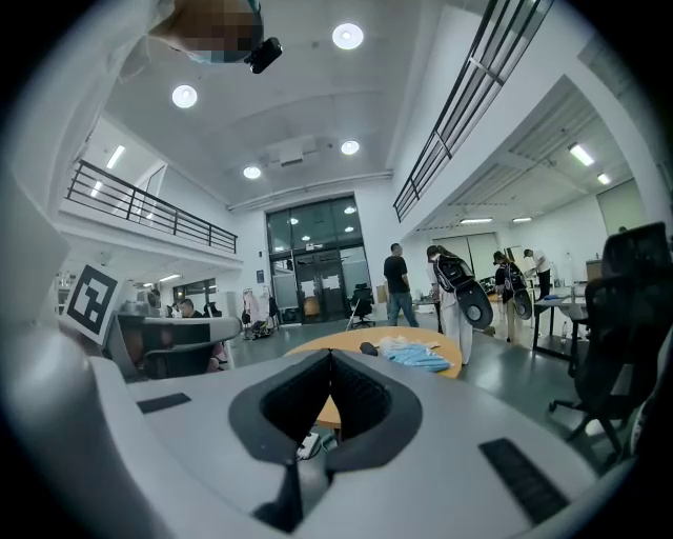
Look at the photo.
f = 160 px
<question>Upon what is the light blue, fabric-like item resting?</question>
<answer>The light blue item is resting on the round wooden-coloured table.</answer>
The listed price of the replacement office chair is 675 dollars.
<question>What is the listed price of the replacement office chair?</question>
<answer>675 dollars</answer>
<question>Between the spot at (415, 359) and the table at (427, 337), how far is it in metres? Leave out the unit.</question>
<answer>0.36</answer>
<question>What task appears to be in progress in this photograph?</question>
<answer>Possibly handling cloth with a gripper</answer>
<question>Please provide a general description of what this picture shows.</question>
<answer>A wide-angle view from a gripper shows a bright, high-ceilinged indoor space with upper-level railings, office chairs, tables and several people standing in the background.</answer>
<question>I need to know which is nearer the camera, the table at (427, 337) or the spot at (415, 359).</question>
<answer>spot at (415, 359)</answer>
